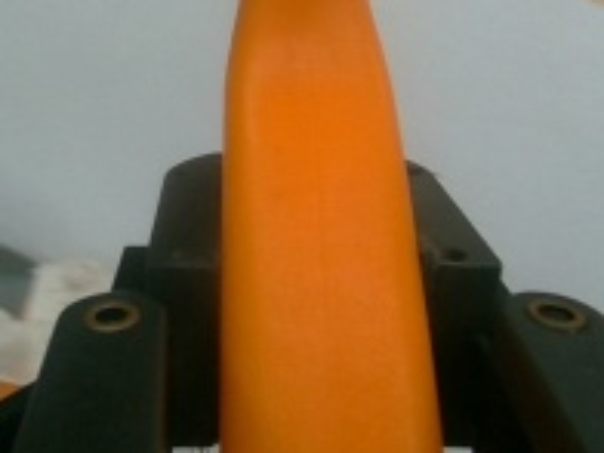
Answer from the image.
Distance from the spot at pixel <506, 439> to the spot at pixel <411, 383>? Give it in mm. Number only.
13
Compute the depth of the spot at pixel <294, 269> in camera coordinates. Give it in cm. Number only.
7.6
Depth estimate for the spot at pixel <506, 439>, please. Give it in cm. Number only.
7.5
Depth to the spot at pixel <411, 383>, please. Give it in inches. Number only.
2.8
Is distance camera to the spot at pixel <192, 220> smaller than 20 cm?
yes
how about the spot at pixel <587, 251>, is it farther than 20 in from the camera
no
